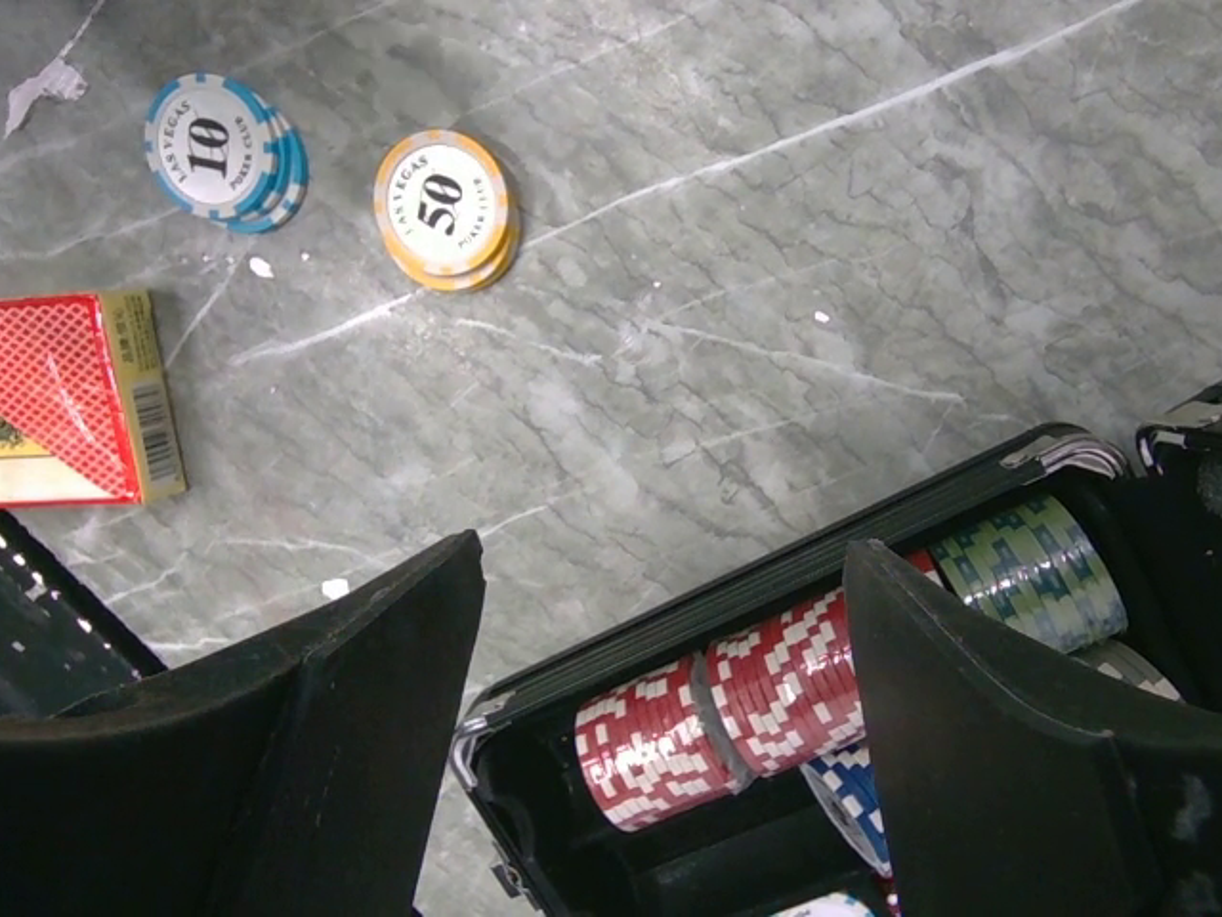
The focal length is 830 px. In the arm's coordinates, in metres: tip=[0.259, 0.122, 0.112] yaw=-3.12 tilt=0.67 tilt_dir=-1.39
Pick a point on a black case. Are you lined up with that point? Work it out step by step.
Black case: pixel (751, 854)
Going straight down, the gripper lands at: (716, 445)
Gap right in the picture ≈ 0.012 m
Gap up in the picture ≈ -0.134 m
Picture right, in the arm's axes = (cos(yaw), sin(yaw)) = (cos(-3.12), sin(-3.12)) = (-1.000, -0.022)
Picture up, in the arm's axes = (-sin(yaw), cos(yaw)) = (0.022, -1.000)
Move = gap right × picture right + gap up × picture up = 0.012 × (-1.000, -0.022) + (-0.134) × (0.022, -1.000) = (-0.015, 0.134) m
Goal = tip + move = (0.259, 0.122) + (-0.015, 0.134) = (0.244, 0.256) m
Length of the move = √((-0.015)² + 0.134²) = 0.135 m
Lined up (within 0.02 m)? 0.135 ≥ 0.02, so no
